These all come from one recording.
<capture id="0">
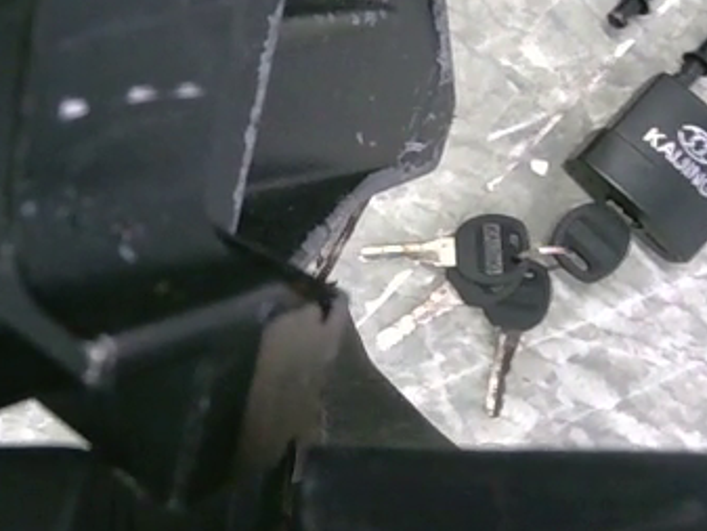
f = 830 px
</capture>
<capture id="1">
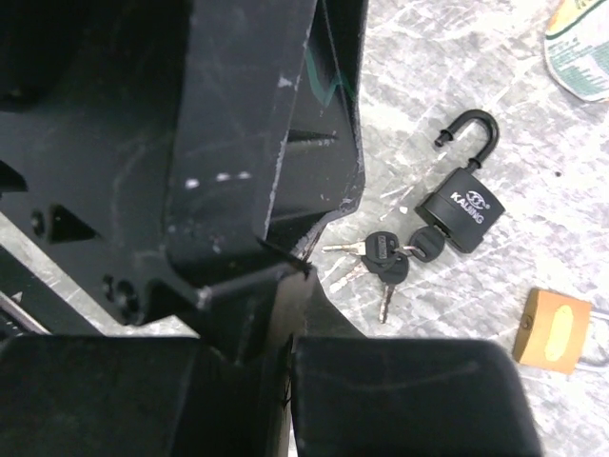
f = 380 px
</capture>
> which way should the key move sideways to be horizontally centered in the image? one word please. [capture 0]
Left
